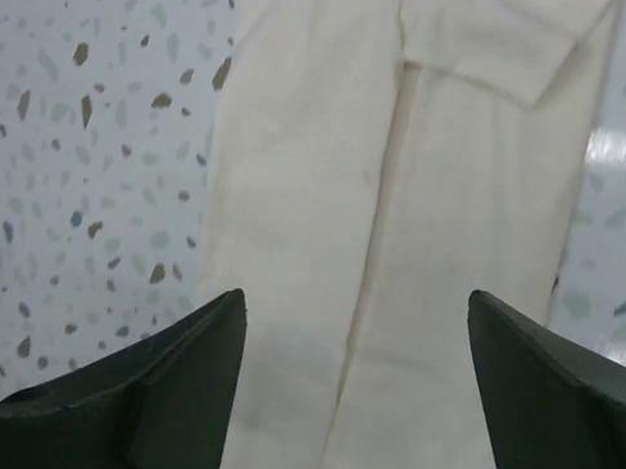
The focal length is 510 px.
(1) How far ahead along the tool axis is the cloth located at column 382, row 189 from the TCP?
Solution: Looks like 15.1 centimeters.
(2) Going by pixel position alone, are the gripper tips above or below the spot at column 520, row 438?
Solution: In the photo, the gripper tips are above the spot at column 520, row 438.
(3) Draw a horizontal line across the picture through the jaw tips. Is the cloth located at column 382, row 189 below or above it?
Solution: The cloth located at column 382, row 189 appears above the jaw tips in the picture.
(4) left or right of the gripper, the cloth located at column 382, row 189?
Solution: My answer: right.
